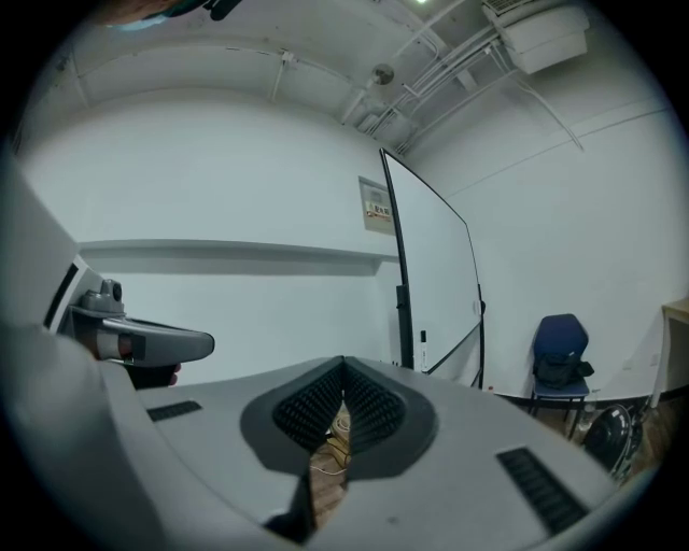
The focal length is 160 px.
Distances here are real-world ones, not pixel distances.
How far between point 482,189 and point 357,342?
5.967 ft

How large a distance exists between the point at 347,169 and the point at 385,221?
1.924 feet

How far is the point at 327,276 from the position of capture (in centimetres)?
118.2

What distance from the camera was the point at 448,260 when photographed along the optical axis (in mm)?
757

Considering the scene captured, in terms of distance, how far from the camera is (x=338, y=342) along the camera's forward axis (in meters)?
1.134

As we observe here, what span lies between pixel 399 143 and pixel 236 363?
281.4 centimetres

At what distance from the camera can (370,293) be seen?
1.382 m

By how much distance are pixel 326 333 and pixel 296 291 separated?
14.28 inches

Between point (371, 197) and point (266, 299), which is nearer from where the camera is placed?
point (266, 299)

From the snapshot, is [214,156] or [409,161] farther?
[409,161]

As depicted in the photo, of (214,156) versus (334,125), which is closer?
(214,156)

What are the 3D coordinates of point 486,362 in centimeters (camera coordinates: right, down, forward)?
(129.0, 80.9, 111.4)

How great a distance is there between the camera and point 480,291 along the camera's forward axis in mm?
1209

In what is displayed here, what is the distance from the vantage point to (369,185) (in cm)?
146.1

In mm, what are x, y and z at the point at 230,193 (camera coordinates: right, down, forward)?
(-656, -464, 758)

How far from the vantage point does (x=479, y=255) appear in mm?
1263

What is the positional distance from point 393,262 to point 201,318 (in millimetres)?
1474

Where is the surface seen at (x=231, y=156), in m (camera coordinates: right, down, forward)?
(-0.727, -0.753, 0.776)

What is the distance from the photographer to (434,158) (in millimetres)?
1583

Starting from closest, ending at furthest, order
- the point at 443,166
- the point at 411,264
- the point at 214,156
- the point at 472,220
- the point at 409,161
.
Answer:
the point at 411,264
the point at 214,156
the point at 472,220
the point at 443,166
the point at 409,161

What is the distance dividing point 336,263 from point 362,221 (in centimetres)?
39.8

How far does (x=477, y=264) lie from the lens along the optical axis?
128.1 centimetres

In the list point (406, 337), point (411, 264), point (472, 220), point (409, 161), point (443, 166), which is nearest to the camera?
point (406, 337)
